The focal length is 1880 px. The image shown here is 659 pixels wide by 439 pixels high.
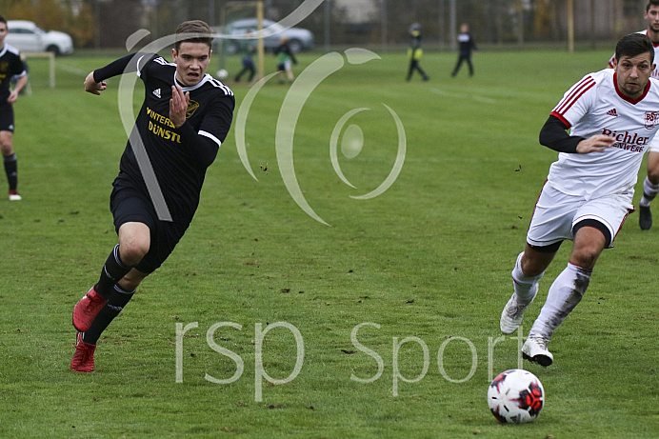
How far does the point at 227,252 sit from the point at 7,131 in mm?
7410

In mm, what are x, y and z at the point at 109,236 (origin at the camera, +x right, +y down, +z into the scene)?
(-2760, 215, 23516)

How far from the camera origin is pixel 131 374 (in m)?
12.7

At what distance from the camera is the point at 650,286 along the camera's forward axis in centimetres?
1791

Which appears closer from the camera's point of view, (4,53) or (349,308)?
(349,308)

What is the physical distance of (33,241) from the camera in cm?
2283

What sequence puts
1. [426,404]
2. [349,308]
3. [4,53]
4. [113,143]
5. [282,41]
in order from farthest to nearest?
1. [282,41]
2. [113,143]
3. [4,53]
4. [349,308]
5. [426,404]

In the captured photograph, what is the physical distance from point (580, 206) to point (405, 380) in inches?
76.4

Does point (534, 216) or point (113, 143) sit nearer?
point (534, 216)

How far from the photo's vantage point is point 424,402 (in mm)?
11484

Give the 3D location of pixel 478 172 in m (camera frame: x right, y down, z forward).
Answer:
(2.65, -0.83, 33.44)

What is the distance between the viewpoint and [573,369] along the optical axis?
1281 centimetres

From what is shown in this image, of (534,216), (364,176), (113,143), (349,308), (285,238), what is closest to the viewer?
(534,216)

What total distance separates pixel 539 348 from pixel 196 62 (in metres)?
3.00

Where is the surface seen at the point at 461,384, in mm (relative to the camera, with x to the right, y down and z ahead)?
(856, 1069, 12187)

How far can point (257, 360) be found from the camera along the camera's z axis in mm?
13344

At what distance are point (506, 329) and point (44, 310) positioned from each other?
4.23 metres

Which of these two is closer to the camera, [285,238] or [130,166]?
[130,166]

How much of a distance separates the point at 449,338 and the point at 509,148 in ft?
83.9

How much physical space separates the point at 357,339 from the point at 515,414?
3795 millimetres

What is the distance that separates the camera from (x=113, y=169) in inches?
1377

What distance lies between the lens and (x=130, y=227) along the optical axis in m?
12.5

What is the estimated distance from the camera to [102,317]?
13078 mm
